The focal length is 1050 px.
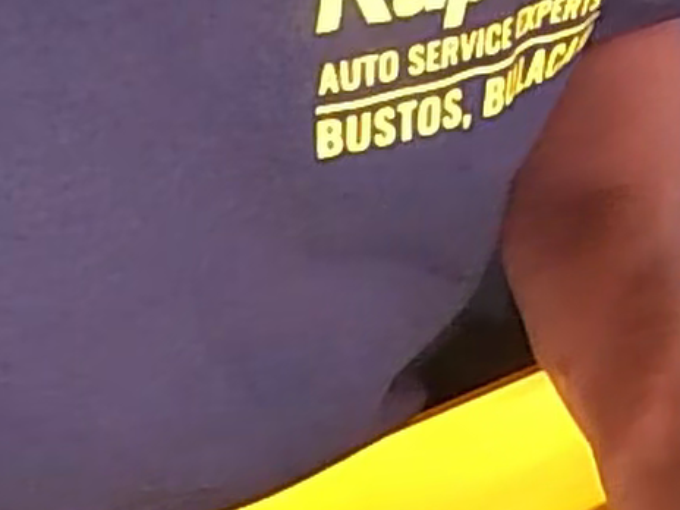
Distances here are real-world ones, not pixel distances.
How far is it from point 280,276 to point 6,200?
73 millimetres

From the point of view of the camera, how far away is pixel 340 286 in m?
0.296

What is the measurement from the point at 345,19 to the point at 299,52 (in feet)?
0.041

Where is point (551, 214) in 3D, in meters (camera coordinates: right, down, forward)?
(0.076, -0.015, 0.372)

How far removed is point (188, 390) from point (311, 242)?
5.1 cm

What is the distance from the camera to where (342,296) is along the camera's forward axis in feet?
0.979

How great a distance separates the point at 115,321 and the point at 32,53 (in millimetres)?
71

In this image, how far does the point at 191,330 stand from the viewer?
0.913ft

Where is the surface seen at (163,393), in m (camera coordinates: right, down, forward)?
(-0.045, 0.037, 0.285)

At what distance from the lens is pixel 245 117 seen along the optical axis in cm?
25.0

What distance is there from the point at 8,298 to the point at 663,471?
0.563ft

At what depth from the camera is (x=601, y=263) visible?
1.135 feet

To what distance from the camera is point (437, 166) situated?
0.934 ft

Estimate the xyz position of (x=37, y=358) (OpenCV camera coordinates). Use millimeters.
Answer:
(-70, 25, 263)

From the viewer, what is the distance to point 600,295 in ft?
1.103

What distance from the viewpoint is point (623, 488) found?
285 mm

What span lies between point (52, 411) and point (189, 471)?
0.048 metres

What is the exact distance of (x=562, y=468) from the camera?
0.415 m
